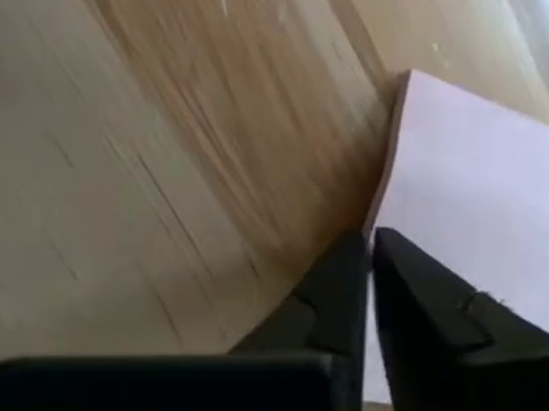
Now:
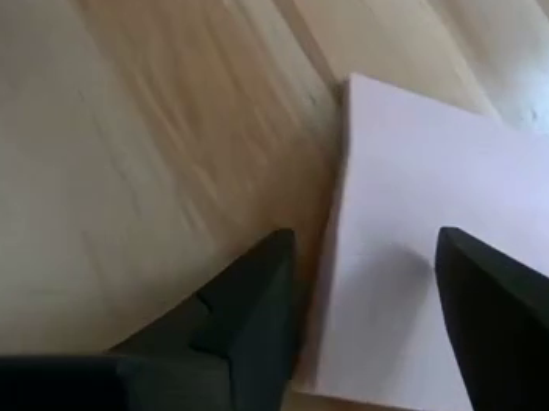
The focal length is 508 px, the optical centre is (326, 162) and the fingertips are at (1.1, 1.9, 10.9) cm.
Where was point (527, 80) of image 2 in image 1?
out of view
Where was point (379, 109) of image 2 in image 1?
[433, 115]
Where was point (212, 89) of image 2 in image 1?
[270, 126]
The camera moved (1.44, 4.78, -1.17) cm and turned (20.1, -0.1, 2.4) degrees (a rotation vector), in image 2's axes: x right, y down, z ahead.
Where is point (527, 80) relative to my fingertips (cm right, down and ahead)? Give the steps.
Same point in image 1: out of view, so can't triangulate
Estimated depth ≈ 15.7 cm
Right of the camera = (x - centre x) × depth / focal length = (527 - 326) × 15.7 / 508 = 6.2 cm
Down from the camera = (y - centre y) × depth / focal length = (80 - 162) × 15.7 / 508 = -2.5 cm
From the fingertips = (right, down, depth) - fingertips = (6.2, -2.5, 15.7) - (1.1, 1.9, 10.9) = (5.1, -4.4, 4.8) cm
If I closed now, would that point be between the fingertips? no
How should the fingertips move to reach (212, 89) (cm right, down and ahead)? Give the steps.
Same point in image 1: (270, 126)
Lens distortion: small
Without the rotation = (270, 126) rotated by (-20.1, 0.1, -2.4) degrees = (271, 311)
Parallax in y = 311 - 89 = 222 px
Pixels from centre = 311 - 162 = 149 px
Depth = (focal length × move down - pixels from centre × move ahead) / parallax = (508 × 4.78 - 149 × (-1.17)) / 222 = (2428.24 - (-174.33)) / 222 = 2602.57 / 222 = 11.7 cm
Right of the camera = (x - centre x) × depth / focal length = (212 - 326) × 11.7 / 508 = -2.6 cm
Down from the camera = (y - centre y) × depth / focal length = (89 - 162) × 11.7 / 508 = -1.7 cm
From the fingertips = (right, down, depth) - fingertips = (-2.6, -1.7, 11.7) - (1.1, 1.9, 10.9) = (-3.7, -3.6, 0.8) cm
If I closed now, would that point be between the fingertips? no
